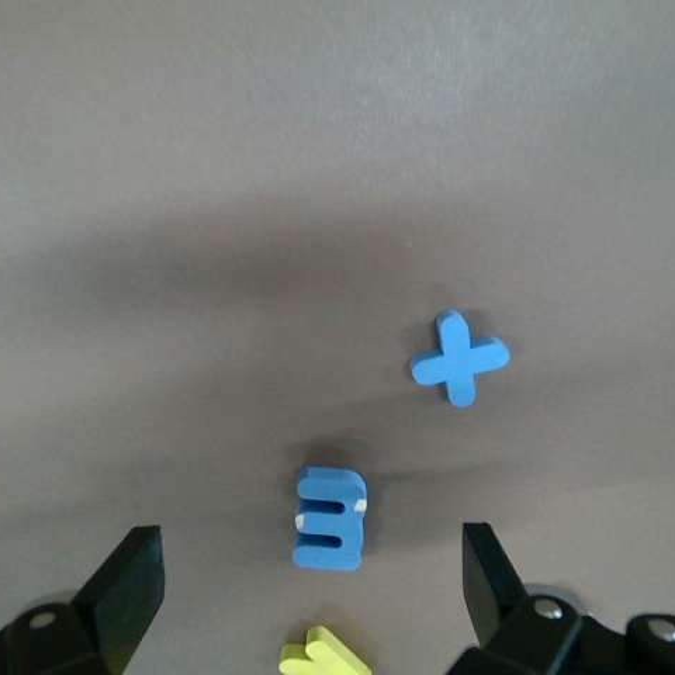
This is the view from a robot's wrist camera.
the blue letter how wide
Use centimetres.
about 2.4 cm

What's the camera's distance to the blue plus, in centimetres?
about 16.7 cm

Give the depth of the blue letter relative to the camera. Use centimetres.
about 18.4 cm

